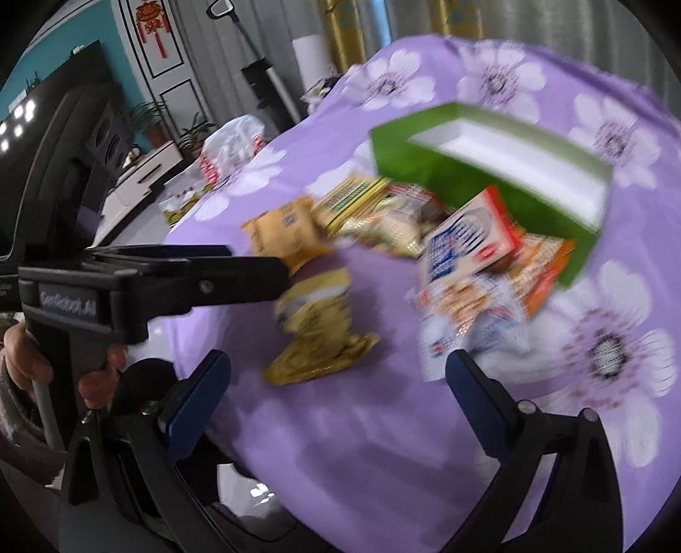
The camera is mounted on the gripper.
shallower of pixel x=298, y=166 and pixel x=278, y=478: pixel x=278, y=478
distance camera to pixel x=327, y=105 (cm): 52.6
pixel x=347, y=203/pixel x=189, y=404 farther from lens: pixel x=347, y=203
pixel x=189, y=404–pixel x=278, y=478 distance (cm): 10.7
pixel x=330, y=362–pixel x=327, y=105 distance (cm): 59.2
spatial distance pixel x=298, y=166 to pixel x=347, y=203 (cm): 16.3
